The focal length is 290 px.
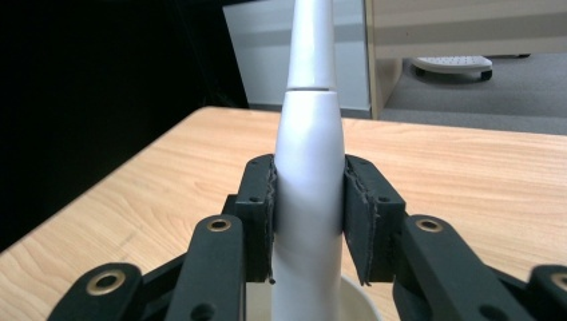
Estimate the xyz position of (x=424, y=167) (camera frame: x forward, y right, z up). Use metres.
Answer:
(0.305, 0.149, -0.008)

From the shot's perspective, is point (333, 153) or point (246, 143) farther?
point (246, 143)

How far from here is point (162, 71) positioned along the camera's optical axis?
1.163 m

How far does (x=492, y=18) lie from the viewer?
101.0 cm

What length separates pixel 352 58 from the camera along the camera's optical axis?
1.321 m

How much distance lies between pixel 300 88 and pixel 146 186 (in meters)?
0.359

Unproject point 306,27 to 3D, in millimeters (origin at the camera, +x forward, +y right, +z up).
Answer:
(89, 7, 41)

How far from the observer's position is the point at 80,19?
87.3cm

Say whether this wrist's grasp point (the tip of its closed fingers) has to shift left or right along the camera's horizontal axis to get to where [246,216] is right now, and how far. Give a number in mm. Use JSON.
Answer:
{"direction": "left", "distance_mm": 18}

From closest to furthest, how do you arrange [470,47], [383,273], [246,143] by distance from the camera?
[383,273], [246,143], [470,47]

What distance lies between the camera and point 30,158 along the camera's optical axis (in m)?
0.812

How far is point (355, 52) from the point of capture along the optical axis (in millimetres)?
1303

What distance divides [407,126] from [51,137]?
969 mm

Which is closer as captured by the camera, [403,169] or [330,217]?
[330,217]

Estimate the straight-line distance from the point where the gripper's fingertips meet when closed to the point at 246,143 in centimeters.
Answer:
31.9

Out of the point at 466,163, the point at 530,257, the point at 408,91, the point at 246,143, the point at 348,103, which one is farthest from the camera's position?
the point at 408,91

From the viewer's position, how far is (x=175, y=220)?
0.325 m

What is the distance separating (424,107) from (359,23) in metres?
0.562

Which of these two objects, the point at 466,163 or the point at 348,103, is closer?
the point at 466,163

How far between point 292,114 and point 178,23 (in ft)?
4.295

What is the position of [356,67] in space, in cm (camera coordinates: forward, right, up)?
(134.0, 33.9, 42.8)

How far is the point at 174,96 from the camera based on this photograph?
48.49 inches

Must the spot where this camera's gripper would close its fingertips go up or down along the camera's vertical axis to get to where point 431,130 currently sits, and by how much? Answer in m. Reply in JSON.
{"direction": "up", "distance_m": 0.043}

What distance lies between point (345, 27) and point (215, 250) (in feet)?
4.461

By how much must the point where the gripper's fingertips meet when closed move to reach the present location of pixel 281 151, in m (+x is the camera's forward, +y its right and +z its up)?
(-0.021, -0.009, 0.009)

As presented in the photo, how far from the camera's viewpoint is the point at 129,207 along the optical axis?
36.1 cm

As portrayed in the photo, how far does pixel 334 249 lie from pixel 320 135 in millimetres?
37
